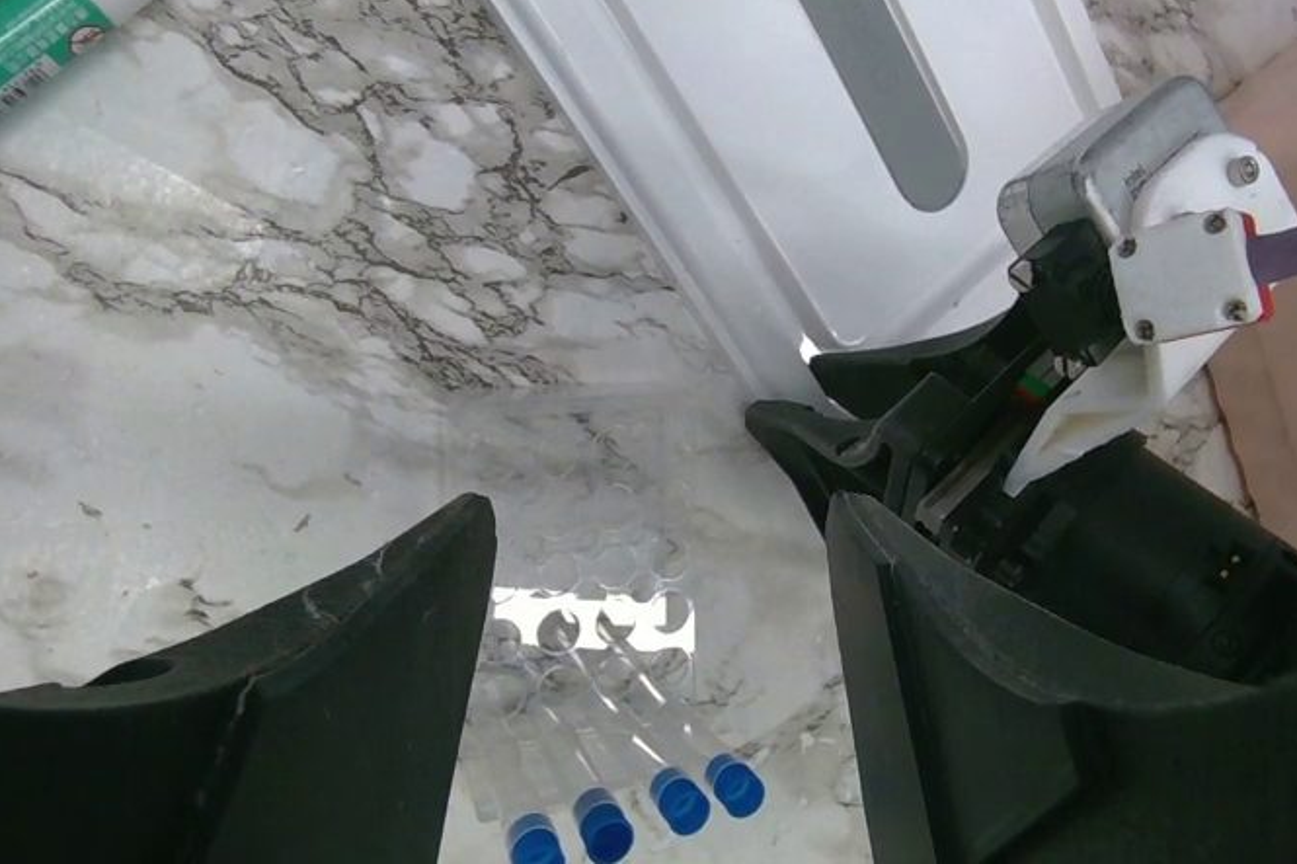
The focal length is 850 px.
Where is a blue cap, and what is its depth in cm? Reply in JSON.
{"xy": [736, 785], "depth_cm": 24.2}
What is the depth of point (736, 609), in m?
0.33
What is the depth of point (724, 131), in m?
0.30
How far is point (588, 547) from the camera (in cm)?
30.2
